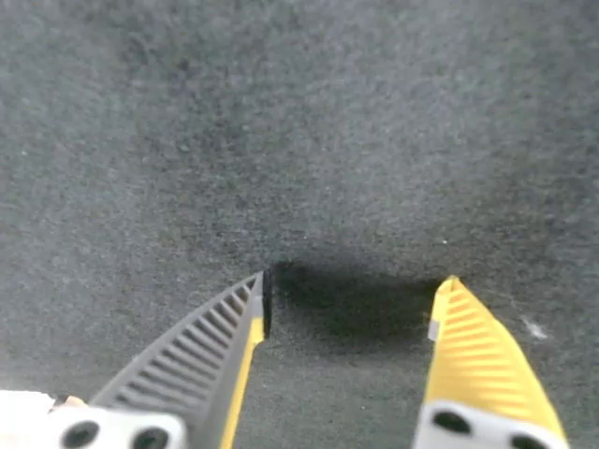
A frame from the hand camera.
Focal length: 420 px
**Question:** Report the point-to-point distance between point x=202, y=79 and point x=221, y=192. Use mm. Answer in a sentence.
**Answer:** The distance is about 30 mm.

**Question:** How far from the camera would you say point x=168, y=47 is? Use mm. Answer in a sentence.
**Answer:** I'd estimate 90 mm.

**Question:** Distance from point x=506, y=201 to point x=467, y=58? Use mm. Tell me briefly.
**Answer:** roughly 37 mm

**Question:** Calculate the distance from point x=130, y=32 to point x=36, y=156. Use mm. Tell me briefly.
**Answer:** About 48 mm apart.

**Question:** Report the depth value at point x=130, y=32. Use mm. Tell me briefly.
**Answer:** 89 mm from the camera.

